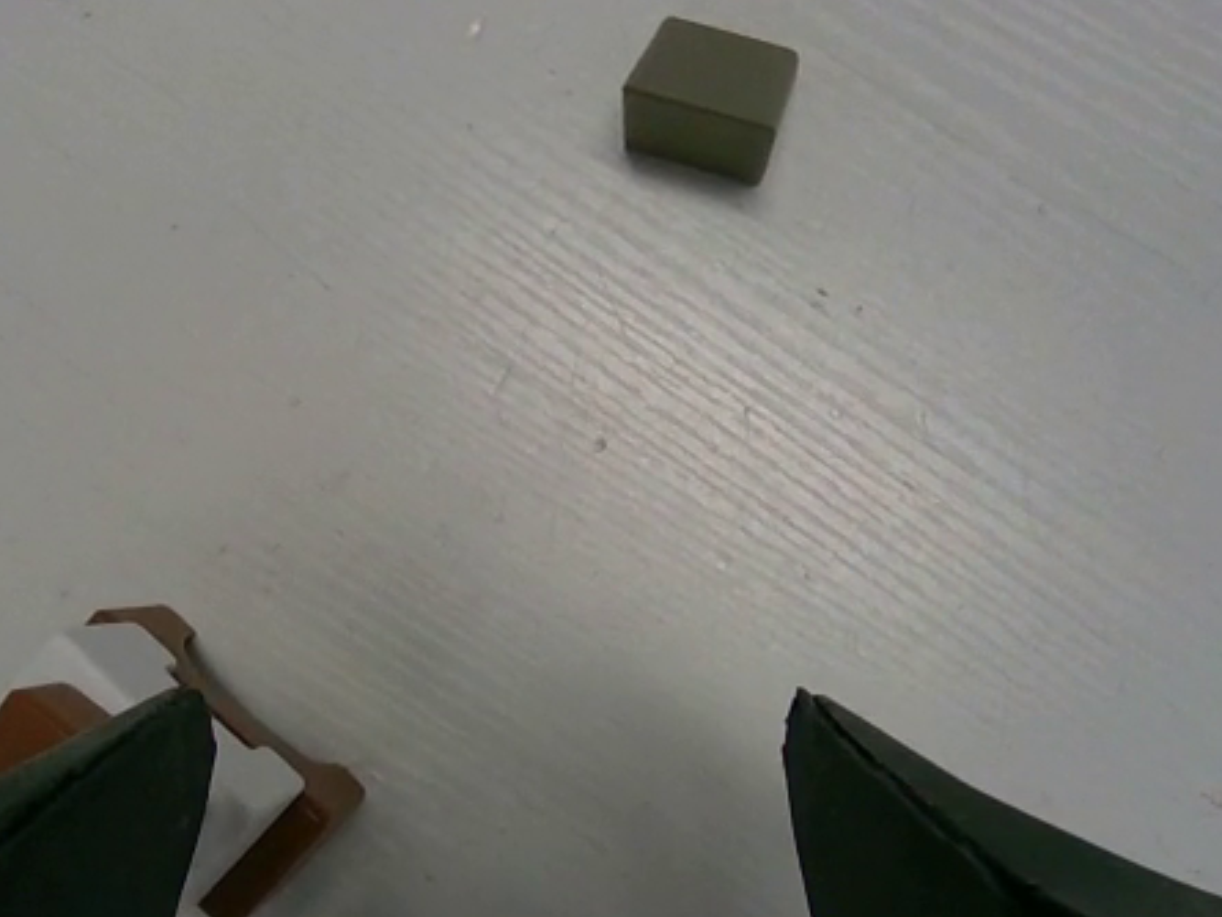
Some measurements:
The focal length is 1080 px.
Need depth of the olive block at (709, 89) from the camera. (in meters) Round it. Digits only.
0.20

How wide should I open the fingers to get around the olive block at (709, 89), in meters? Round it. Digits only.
0.03

